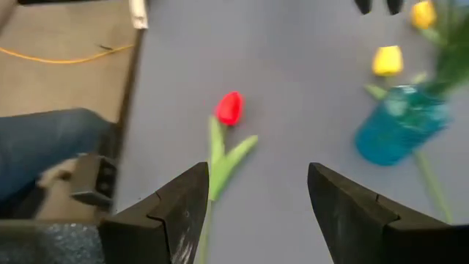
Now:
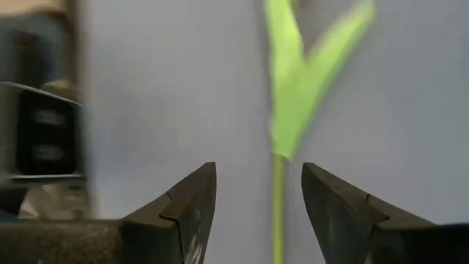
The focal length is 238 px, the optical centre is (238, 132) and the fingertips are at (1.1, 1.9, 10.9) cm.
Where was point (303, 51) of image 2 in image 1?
[224, 153]
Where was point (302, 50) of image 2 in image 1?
[223, 152]
